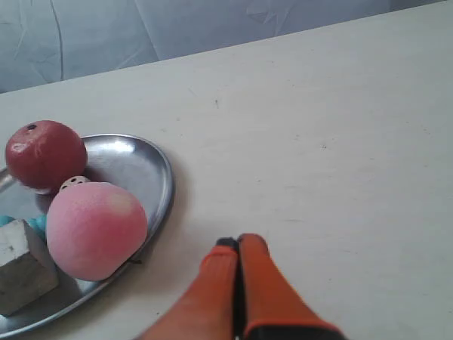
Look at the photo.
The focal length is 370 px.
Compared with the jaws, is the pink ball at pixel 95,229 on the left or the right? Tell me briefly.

Pretty sure it's left.

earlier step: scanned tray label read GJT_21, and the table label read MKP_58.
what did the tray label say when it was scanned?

the tray label said GJT_21.

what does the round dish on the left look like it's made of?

it looks like it's made of metal.

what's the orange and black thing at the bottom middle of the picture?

the gripper's fingers

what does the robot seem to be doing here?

picking or placing items on a table

